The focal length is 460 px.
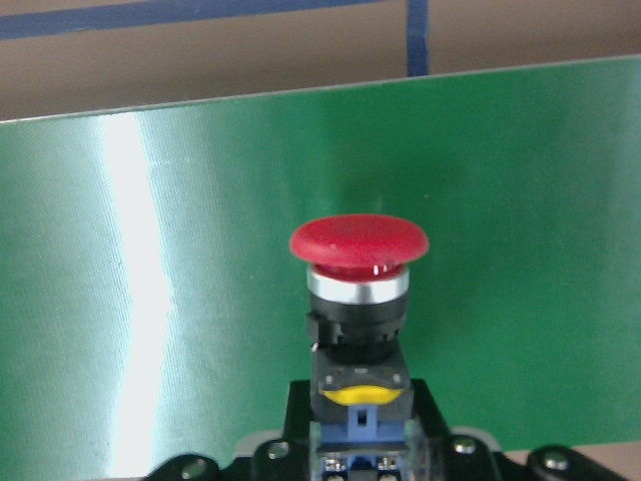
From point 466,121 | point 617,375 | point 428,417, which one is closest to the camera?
point 428,417

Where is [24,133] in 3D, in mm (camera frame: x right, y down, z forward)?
(-103, -35, 157)

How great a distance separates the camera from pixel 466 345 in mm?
179

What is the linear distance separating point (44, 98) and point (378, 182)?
172 mm

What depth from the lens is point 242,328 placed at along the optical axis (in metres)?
0.179

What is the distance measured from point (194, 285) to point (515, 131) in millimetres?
126

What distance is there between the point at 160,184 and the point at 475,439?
126 millimetres

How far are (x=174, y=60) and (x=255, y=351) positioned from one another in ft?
0.455

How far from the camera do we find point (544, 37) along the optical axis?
210 millimetres

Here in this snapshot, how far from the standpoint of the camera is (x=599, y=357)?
179mm

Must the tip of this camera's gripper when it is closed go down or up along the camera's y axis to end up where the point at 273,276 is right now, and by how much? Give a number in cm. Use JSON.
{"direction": "up", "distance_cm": 4.6}

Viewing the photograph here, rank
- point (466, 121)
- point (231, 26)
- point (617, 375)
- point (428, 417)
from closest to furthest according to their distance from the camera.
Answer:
point (428, 417)
point (466, 121)
point (617, 375)
point (231, 26)

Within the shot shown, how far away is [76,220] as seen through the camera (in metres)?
0.167

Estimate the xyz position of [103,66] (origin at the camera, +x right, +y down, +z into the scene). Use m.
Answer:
(-0.105, -0.080, 0.217)

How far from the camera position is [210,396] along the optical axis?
0.614ft

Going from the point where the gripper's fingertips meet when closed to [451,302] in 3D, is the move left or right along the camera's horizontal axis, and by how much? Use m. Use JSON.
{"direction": "right", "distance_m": 0.036}

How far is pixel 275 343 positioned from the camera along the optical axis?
0.591ft

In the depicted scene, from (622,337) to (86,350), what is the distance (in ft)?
0.683

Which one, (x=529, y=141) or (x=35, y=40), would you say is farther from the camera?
(x=35, y=40)

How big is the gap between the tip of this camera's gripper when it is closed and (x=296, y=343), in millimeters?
36

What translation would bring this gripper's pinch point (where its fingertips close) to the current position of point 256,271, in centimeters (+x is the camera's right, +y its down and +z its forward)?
(-3.7, -4.8, 1.2)

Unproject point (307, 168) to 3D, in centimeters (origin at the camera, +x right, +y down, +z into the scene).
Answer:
(-0.6, -2.4, 16.0)

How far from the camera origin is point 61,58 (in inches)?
8.52

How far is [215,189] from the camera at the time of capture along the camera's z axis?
16.3cm

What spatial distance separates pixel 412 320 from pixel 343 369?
2.04 inches

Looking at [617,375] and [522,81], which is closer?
[522,81]

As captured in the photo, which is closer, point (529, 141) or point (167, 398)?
point (529, 141)
